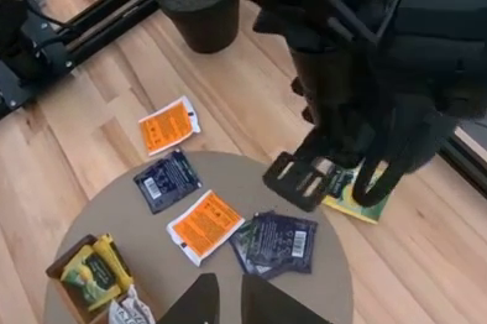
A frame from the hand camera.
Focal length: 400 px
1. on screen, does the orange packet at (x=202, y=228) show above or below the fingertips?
The orange packet at (x=202, y=228) appears above the fingertips in the picture.
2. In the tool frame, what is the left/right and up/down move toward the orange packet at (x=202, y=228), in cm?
Shift 0.1 centimeters left and 12.6 centimeters down.
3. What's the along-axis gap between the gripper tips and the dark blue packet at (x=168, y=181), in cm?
42.2 centimeters forward.
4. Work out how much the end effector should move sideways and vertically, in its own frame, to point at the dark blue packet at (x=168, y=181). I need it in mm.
Go 45 millimeters left and 80 millimeters down.
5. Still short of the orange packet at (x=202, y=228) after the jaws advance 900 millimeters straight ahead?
nope
